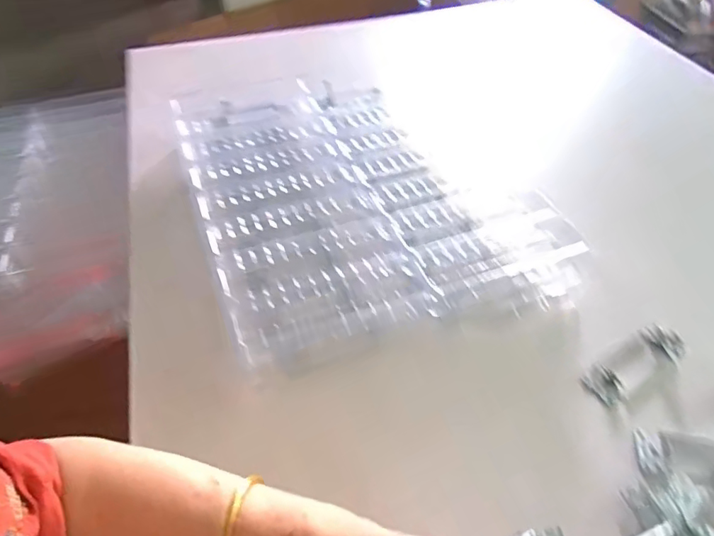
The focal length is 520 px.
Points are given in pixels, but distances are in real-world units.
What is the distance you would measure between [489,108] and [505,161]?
0.115 meters

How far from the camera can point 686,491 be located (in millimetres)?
361

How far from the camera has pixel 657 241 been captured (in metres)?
1.016

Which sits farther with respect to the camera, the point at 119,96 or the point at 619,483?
the point at 119,96

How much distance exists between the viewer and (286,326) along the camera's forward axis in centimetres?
44.8

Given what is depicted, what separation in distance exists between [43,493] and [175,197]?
1.207 feet

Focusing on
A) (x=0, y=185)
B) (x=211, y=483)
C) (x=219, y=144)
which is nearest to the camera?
(x=211, y=483)

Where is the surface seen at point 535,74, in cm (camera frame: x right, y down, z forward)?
(35.7, -38.6, 103.1)

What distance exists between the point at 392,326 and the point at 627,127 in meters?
0.791

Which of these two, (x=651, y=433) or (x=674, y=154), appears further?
(x=674, y=154)

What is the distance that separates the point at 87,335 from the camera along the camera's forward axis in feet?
2.427

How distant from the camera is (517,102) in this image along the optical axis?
107.3cm

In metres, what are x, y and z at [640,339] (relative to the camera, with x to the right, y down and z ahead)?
(0.262, 0.066, 0.476)

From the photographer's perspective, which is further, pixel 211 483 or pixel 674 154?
pixel 674 154

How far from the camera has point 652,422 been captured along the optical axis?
42.1 cm

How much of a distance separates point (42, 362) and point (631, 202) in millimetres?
1078

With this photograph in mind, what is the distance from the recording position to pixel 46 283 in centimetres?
65.6

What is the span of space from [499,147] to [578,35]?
248 mm

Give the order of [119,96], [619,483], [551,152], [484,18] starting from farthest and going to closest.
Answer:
1. [551,152]
2. [484,18]
3. [119,96]
4. [619,483]

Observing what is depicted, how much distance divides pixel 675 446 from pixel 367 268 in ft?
0.955

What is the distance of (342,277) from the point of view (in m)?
0.481

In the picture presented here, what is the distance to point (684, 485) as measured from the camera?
0.365m

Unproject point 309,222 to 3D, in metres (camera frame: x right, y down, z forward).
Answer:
(-0.050, -0.048, 0.540)
